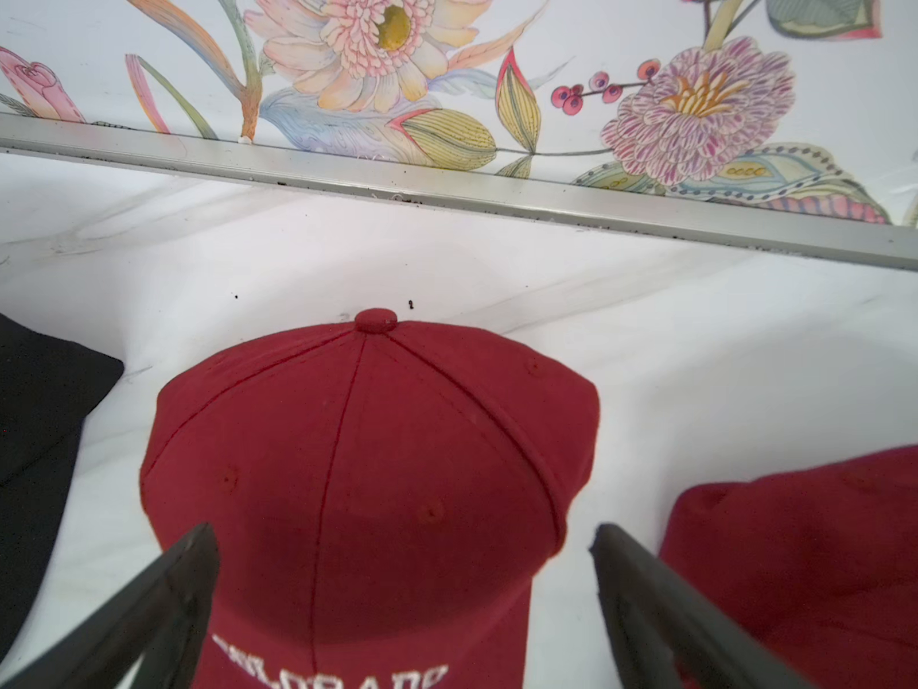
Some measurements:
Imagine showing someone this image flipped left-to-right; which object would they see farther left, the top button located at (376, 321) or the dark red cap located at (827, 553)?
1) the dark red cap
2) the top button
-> 1
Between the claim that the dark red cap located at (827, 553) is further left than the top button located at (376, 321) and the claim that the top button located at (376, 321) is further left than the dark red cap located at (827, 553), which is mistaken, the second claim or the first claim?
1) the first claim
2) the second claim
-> 1
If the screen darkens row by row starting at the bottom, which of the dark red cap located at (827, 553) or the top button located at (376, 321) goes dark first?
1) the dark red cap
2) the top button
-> 1
